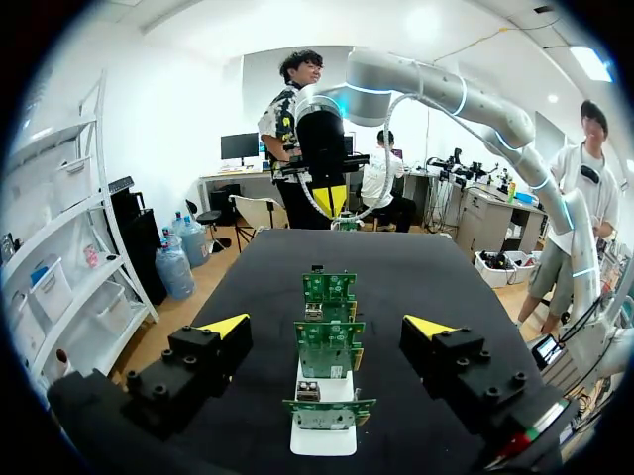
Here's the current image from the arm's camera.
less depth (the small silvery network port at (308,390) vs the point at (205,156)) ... The small silvery network port at (308,390)
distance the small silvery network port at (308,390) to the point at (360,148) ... 284.1 centimeters
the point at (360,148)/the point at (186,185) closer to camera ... The point at (186,185)
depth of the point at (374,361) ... 28.2 centimeters
